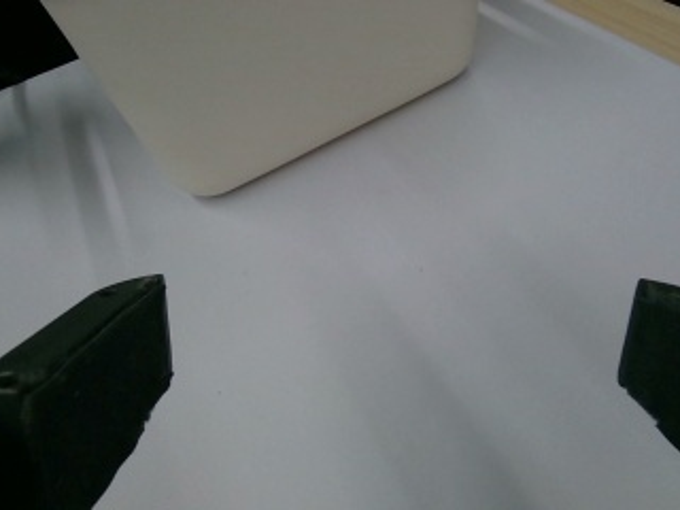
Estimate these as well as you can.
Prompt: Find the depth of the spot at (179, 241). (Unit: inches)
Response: 12.0 in

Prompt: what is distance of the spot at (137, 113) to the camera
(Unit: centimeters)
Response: 25.4 cm

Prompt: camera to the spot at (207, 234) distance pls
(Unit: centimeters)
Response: 30.4 cm

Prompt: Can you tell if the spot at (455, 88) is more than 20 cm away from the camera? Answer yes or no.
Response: Yes

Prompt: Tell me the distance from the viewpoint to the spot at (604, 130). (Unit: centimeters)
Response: 29.7 cm

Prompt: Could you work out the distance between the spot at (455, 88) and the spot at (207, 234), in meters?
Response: 0.212 m

